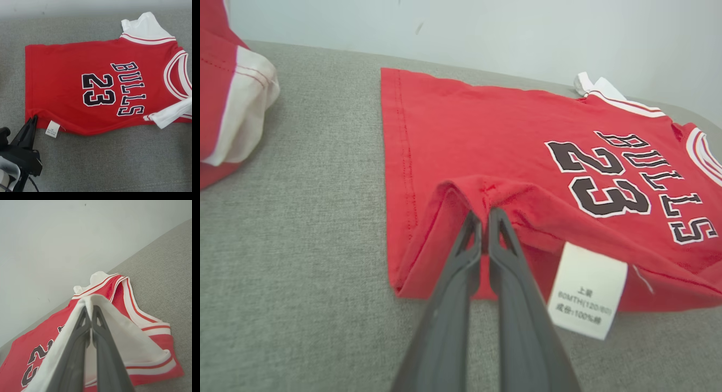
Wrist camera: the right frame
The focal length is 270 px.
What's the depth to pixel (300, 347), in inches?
4.4 inches
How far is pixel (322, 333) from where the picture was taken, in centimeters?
11.7 centimeters
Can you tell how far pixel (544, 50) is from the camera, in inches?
19.7 inches
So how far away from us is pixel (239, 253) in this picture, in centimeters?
13.1 centimeters
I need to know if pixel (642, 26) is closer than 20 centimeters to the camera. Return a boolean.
false
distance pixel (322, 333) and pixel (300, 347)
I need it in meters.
0.009 meters
